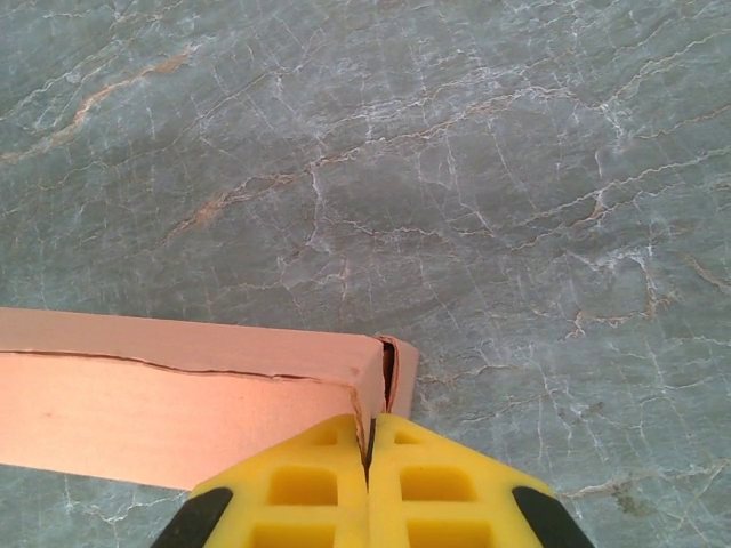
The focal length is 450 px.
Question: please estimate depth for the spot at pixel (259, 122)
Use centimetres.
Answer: 24.6 cm

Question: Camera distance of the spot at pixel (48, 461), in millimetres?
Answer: 118 mm

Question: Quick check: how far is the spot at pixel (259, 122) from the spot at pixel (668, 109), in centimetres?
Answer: 20.4 cm

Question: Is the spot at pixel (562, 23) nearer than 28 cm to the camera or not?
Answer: yes

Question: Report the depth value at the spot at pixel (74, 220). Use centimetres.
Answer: 25.6 cm

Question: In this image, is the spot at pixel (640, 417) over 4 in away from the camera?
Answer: yes

